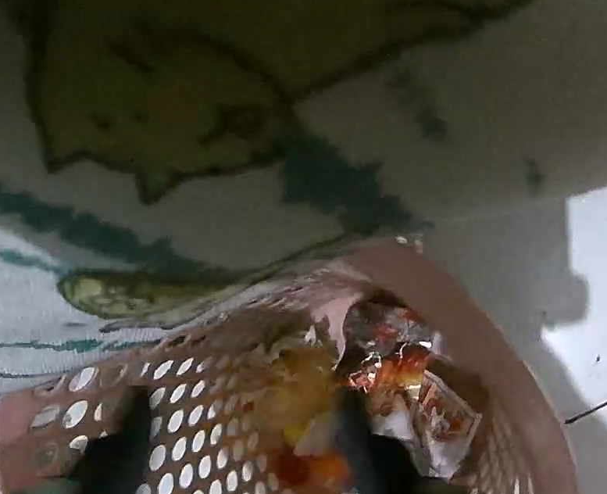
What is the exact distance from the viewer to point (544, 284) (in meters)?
0.28

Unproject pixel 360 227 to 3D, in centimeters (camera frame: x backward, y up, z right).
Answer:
(-4.8, 0.2, 0.6)

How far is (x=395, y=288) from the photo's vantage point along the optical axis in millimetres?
107

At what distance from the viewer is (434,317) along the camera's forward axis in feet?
0.34

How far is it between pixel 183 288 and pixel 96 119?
0.107 ft

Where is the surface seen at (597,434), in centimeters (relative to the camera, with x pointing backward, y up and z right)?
(-26.1, -12.0, 20.1)

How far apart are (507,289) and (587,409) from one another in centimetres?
10.0

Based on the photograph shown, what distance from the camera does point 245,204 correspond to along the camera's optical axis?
0.04m

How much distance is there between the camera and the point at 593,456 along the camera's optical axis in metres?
0.26

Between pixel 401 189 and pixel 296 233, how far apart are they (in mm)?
12

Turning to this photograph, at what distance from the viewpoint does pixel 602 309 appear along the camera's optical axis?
0.876ft

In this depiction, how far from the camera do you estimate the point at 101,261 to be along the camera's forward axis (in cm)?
4.5

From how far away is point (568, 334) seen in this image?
276 mm

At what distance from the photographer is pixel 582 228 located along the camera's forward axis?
27.6 centimetres

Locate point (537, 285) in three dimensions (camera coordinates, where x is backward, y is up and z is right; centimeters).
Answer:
(-28.6, -2.3, 15.4)
